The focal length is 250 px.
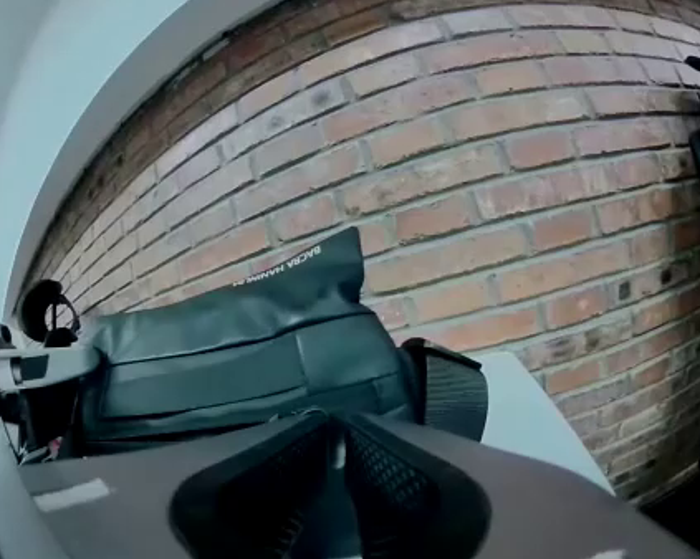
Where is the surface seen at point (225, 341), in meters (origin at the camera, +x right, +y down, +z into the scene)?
(-0.085, 0.042, 0.157)

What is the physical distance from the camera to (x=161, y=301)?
0.488 m

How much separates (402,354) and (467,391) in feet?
0.141

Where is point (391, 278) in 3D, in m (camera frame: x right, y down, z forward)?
(0.061, -0.001, 0.365)

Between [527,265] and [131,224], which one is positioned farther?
[131,224]

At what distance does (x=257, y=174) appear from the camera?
39.1 cm

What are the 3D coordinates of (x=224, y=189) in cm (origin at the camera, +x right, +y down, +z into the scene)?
(-22.5, -16.5, 40.9)

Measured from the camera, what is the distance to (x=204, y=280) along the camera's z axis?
44.7 cm

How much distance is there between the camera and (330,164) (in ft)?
1.187

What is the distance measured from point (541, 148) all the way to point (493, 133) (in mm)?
74

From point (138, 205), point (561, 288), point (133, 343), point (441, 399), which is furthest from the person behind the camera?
point (138, 205)

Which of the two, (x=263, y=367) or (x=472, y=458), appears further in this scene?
(x=263, y=367)

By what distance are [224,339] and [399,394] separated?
0.396ft

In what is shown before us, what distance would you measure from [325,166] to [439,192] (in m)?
0.173

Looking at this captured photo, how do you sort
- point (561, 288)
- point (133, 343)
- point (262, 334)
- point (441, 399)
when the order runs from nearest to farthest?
1. point (441, 399)
2. point (262, 334)
3. point (133, 343)
4. point (561, 288)

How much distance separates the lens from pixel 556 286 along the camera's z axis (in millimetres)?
309

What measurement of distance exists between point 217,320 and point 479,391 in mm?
181

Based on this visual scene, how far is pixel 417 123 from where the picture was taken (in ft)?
1.063

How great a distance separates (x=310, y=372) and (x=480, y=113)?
0.395 meters

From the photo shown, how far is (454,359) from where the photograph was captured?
0.134 m

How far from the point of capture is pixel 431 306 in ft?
1.172

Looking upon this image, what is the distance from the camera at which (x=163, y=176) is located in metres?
0.441

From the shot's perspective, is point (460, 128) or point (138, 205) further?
point (138, 205)
